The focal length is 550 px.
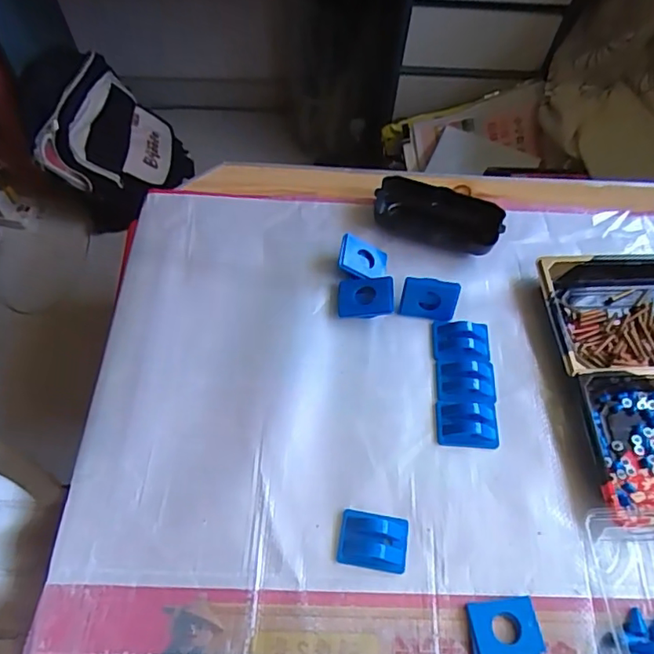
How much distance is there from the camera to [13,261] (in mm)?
1489

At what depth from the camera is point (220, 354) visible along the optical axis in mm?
418

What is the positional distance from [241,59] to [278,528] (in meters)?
1.456

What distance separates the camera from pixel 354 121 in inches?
56.00

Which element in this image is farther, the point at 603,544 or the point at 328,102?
the point at 328,102

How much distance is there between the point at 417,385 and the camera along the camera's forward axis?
42.0 cm

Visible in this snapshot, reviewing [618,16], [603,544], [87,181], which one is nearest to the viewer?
[603,544]

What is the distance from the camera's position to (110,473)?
37.3 centimetres

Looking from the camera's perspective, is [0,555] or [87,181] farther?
[87,181]

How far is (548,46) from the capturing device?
1.162 meters

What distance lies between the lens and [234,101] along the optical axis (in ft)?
5.523

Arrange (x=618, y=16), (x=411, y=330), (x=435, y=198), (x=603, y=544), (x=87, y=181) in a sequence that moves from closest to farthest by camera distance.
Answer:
(x=603, y=544) < (x=411, y=330) < (x=435, y=198) < (x=618, y=16) < (x=87, y=181)

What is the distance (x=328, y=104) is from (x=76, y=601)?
134.5cm

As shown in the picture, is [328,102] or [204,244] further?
[328,102]

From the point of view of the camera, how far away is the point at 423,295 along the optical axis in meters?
0.444

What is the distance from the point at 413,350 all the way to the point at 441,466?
0.308ft

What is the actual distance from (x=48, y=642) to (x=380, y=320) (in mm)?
313

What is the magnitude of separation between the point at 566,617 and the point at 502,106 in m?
1.098

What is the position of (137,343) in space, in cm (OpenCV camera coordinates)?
(-14.5, 1.2, 41.7)

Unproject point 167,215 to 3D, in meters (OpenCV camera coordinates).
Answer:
(-0.143, -0.100, 0.491)

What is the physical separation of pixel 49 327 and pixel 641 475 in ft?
4.663

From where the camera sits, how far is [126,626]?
0.323 m

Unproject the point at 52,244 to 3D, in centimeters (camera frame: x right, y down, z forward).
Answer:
(-75.2, -22.7, 149.6)
